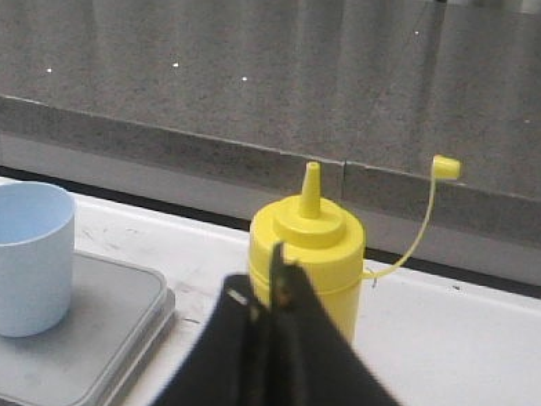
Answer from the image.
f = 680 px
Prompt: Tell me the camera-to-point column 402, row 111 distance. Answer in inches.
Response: The depth of point column 402, row 111 is 27.0 inches.

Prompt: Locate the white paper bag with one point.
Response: No white paper bag in view, so I can't say.

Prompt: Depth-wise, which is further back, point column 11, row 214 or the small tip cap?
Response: Between point column 11, row 214 and the small tip cap, the object deeper in the scene is point column 11, row 214.

